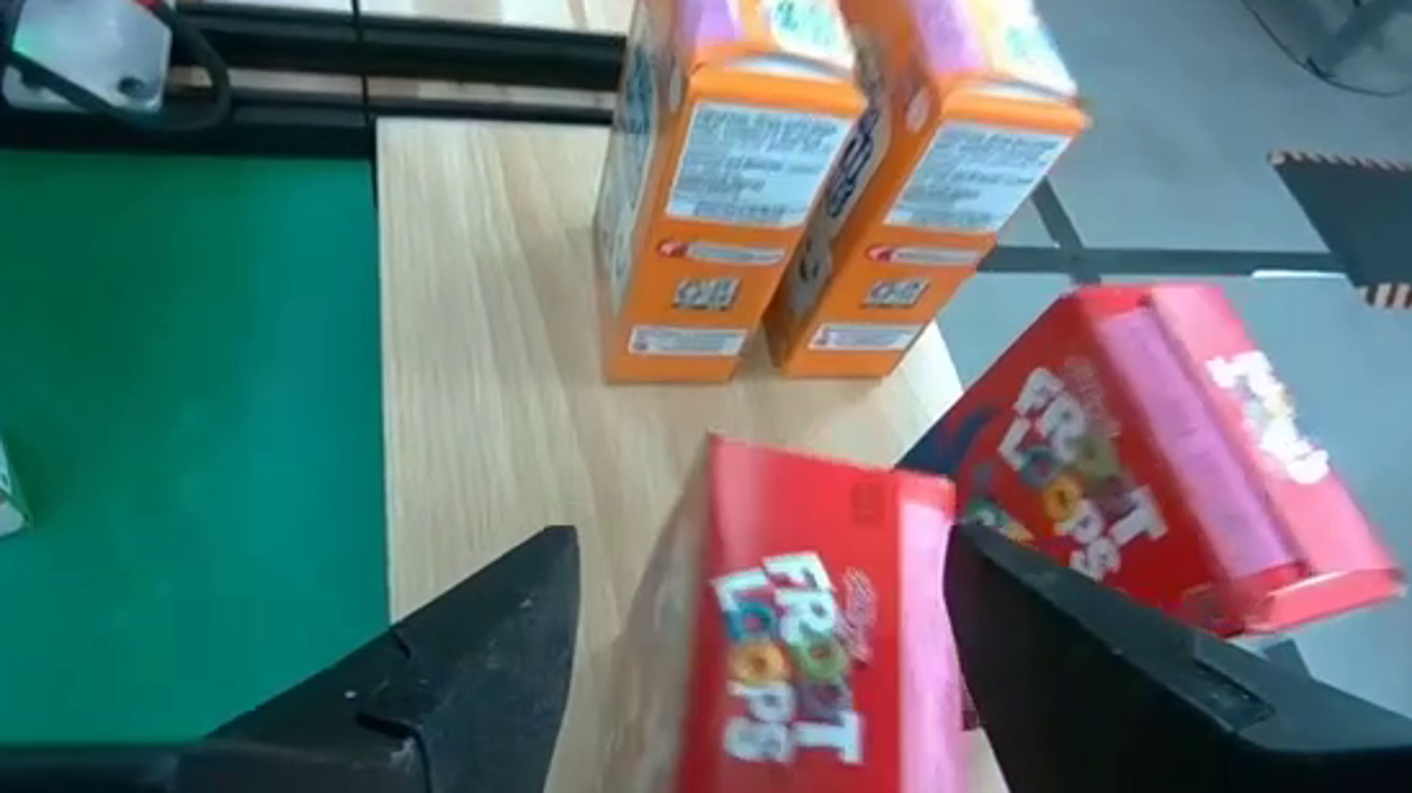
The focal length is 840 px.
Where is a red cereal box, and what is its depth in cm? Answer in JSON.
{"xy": [1124, 449], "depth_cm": 16.2}
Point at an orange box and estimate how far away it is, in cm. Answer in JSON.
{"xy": [740, 101], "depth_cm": 17.9}
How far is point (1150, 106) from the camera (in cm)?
209.9
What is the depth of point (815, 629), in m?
0.125
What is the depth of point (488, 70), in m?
0.377
